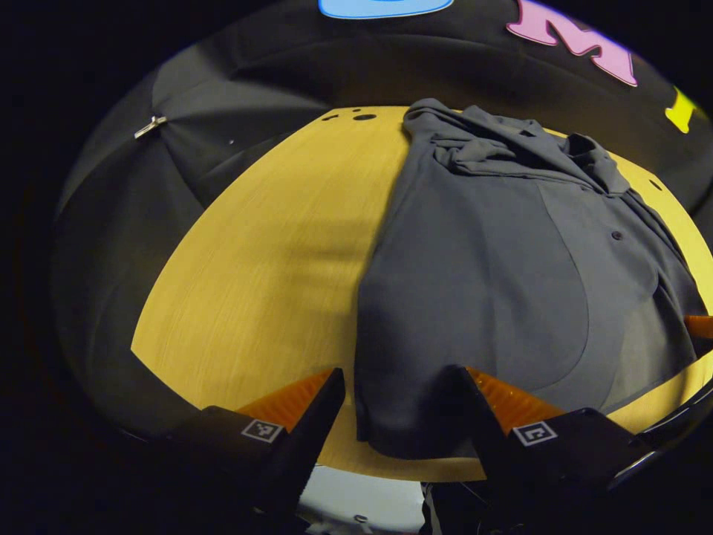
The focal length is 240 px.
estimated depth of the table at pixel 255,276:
20.3 cm
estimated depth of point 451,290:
15.6 cm
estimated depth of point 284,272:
19.9 cm
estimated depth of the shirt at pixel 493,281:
15.2 cm
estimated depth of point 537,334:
12.1 cm
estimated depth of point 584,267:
13.8 cm
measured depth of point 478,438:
7.1 cm
